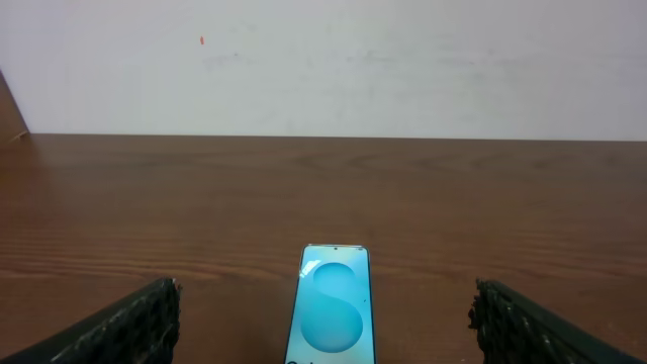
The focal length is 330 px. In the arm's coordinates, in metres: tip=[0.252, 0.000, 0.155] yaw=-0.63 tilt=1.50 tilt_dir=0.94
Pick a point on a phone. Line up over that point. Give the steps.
Phone: at (331, 328)
Going straight down, the gripper lands: below the picture
Offset right in the picture ≈ 0.009 m
Offset up in the picture ≈ 0.104 m
Picture right, in the arm's axes = (cos(yaw), sin(yaw)) = (cos(-0.63), sin(-0.63)) = (0.808, -0.589)
Picture up, in the arm's axes = (-sin(yaw), cos(yaw)) = (0.589, 0.808)
Move = offset right * picture right + offset up * picture up = 0.009 * (0.808, -0.589) + 0.104 * (0.589, 0.808) = (0.069, 0.079) m
Target = tip + move = (0.252, 0.000) + (0.069, 0.079) = (0.321, 0.079) m
Length of the move = sqrt(0.069^2 + 0.079^2) = 0.105 m
Lined up to begin with (within 0.02 m)? 0.105 >= 0.02, so no
